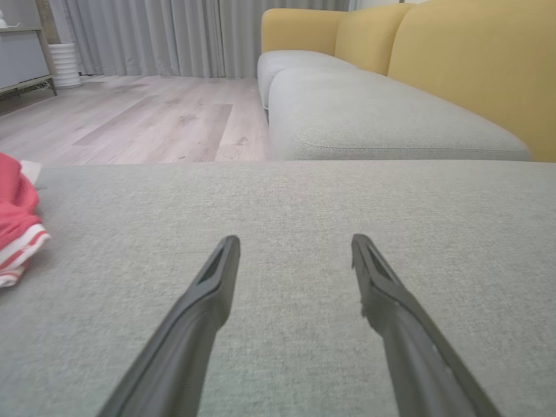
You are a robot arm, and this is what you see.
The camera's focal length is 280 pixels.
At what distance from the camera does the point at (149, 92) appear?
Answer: 252.7 cm
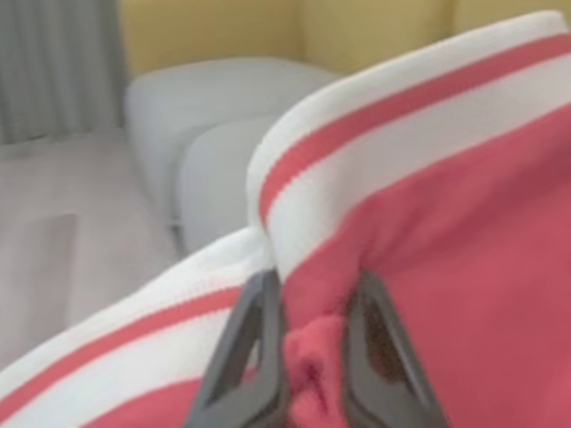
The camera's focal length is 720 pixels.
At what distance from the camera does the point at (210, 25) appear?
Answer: 264.3 cm
